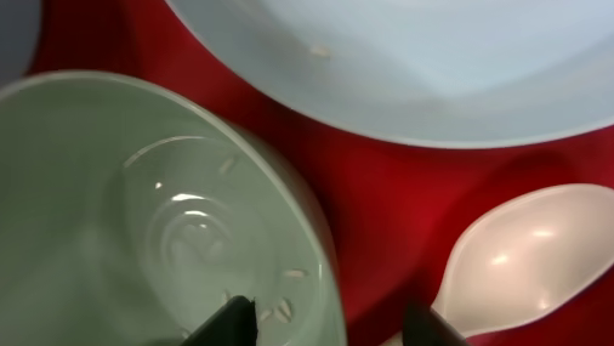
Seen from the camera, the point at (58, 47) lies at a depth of 145 mm.
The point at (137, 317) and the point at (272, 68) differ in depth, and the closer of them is the point at (272, 68).
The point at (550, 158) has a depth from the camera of 106 mm.
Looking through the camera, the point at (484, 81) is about 105 mm away.
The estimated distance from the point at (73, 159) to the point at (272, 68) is 66 mm.
